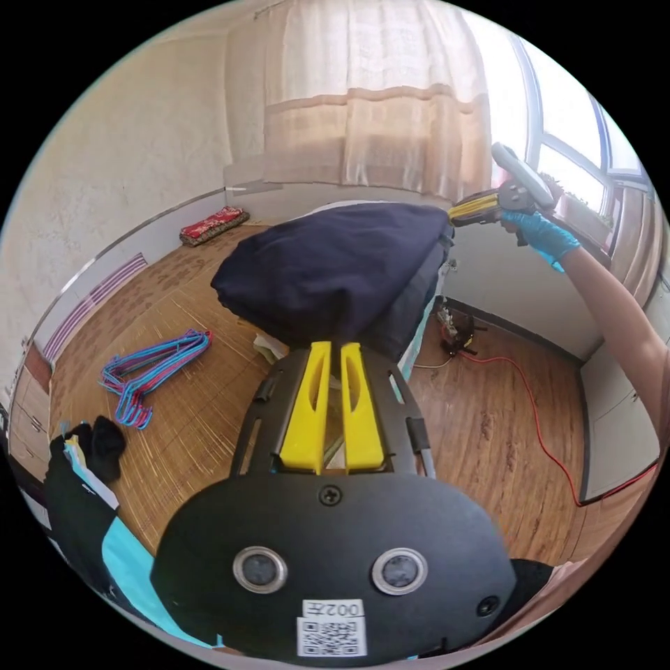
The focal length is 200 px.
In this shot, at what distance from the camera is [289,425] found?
7.2 centimetres

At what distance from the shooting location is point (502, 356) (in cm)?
107.8

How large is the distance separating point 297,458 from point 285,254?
0.825ft

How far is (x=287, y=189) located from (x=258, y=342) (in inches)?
54.29

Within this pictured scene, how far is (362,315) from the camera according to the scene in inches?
7.71

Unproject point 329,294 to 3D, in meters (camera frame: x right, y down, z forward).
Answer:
(-0.010, -0.050, 0.204)

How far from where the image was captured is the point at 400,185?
859 millimetres

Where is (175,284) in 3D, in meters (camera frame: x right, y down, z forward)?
(-0.875, -0.305, 0.816)

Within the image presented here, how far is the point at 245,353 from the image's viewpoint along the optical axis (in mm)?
481

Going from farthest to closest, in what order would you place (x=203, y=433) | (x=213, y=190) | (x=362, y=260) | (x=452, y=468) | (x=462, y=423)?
1. (x=213, y=190)
2. (x=462, y=423)
3. (x=452, y=468)
4. (x=203, y=433)
5. (x=362, y=260)

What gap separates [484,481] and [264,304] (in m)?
1.099

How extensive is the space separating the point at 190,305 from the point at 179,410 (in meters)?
0.482

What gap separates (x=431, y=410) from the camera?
2.917 ft

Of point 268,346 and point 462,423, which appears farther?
point 462,423

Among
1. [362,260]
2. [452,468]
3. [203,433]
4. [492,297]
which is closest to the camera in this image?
[362,260]

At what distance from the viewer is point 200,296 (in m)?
0.697

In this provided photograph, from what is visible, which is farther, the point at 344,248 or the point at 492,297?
the point at 492,297

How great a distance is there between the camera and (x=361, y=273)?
0.714 ft

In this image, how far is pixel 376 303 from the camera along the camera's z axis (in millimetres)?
203

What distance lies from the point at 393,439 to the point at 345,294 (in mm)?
158

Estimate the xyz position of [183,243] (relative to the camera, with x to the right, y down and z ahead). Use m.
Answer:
(-1.395, -0.874, 1.311)

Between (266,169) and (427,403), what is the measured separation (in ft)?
6.421

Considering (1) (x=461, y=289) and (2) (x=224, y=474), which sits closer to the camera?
(2) (x=224, y=474)
